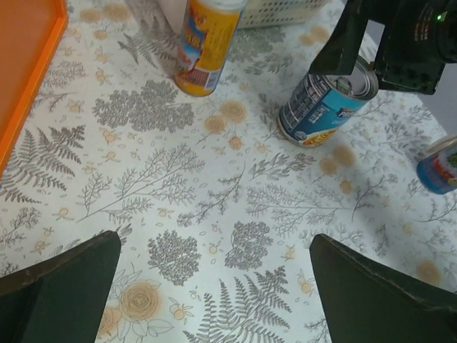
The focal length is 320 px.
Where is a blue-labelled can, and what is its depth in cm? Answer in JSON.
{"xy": [324, 102], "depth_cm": 38.7}
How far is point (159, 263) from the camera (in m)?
0.350
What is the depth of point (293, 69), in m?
0.533
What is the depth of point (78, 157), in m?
0.374
